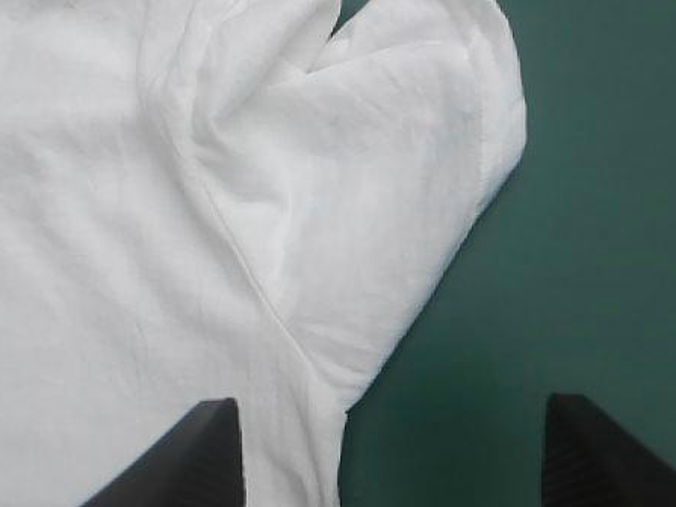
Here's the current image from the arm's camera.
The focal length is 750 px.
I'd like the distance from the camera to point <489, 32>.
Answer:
The distance from the camera to point <489, 32> comes out to 301 mm.
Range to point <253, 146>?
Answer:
Point <253, 146> sits 309 mm from the camera.
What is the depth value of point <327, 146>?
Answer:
The distance from the camera to point <327, 146> comes out to 305 mm.
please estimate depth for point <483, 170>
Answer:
The estimated depth of point <483, 170> from the camera is 283 mm.
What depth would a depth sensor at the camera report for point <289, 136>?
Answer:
From the viewpoint of this photo, point <289, 136> is 307 mm away.
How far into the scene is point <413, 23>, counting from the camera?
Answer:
Along the camera's viewing axis, point <413, 23> is 306 mm out.
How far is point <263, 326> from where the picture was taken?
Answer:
The distance from the camera to point <263, 326> is 293 mm.
